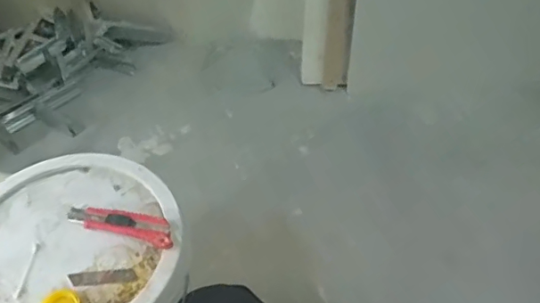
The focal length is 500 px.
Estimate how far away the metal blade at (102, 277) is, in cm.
60.6
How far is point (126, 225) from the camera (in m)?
0.64
